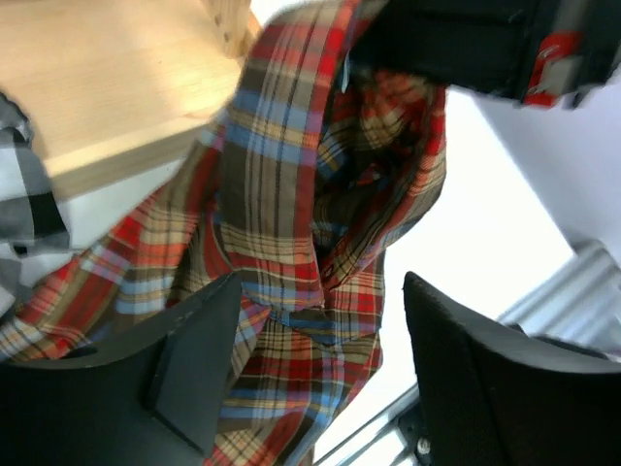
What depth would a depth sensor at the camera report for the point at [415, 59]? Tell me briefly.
6.0in, roughly.
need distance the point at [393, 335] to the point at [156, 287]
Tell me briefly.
Somewhere around 10.9in.
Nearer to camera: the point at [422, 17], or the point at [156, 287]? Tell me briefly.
The point at [422, 17], I think.
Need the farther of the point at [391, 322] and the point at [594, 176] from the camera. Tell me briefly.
the point at [594, 176]
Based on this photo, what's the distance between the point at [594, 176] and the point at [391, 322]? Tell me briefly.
Just about 14.3in.
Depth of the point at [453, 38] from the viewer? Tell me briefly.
Roughly 5.4in.
